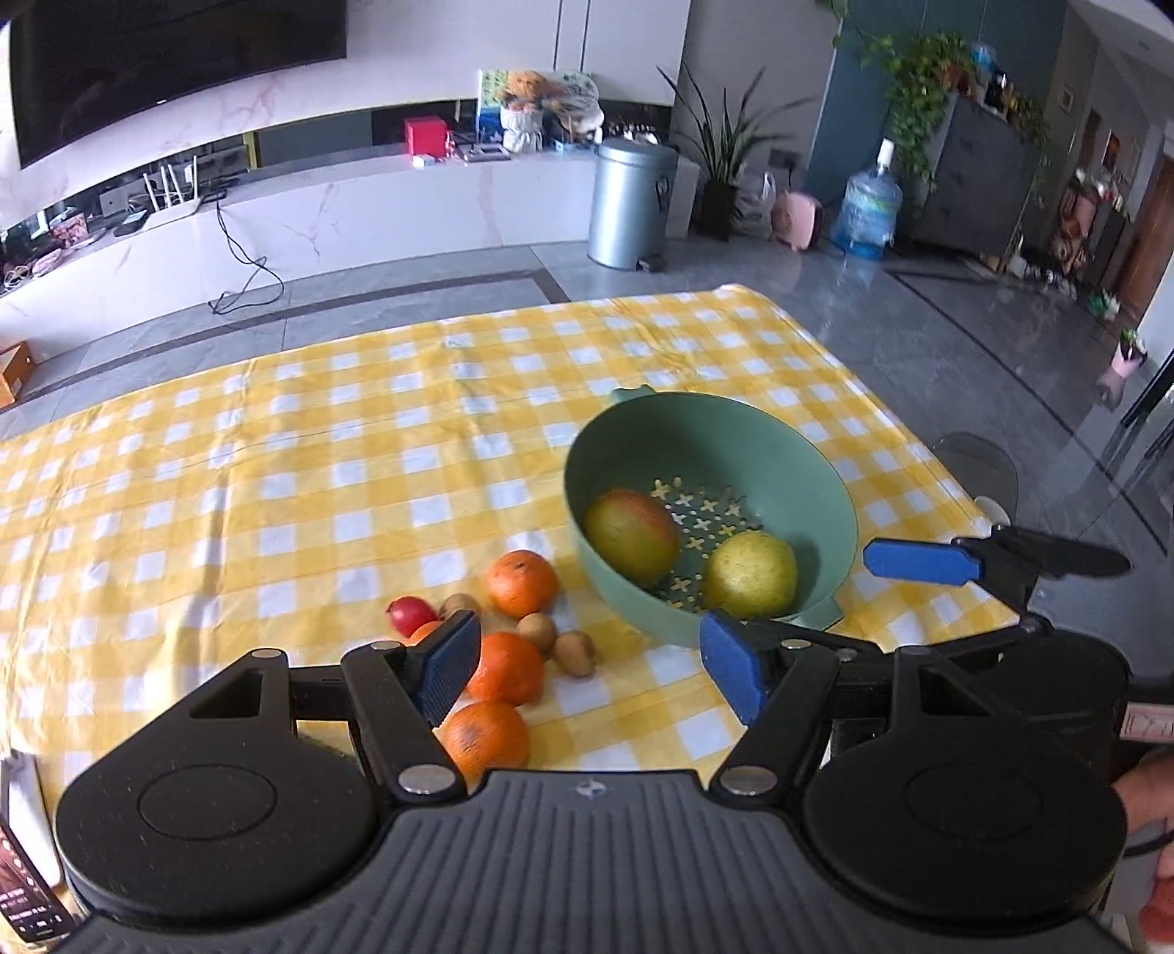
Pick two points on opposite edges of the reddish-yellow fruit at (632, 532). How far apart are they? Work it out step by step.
Actual size ~ 7.0 cm
Edges: (599, 496), (671, 573)
Apparent size = sqrt((671 - 599)**2 + (573 - 496)**2) = 105 px
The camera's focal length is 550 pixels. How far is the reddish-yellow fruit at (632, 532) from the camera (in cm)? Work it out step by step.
Depth = focal length * actual size / apparent size = 550 * 7.0 / 105 = 36.7 cm
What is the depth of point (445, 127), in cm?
144.9
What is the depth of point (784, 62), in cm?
165.6
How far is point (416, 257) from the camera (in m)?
1.599
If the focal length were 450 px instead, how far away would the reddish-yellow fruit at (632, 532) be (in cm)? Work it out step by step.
Depth = focal length * actual size / apparent size = 450 * 7.0 / 105 = 30.0 cm
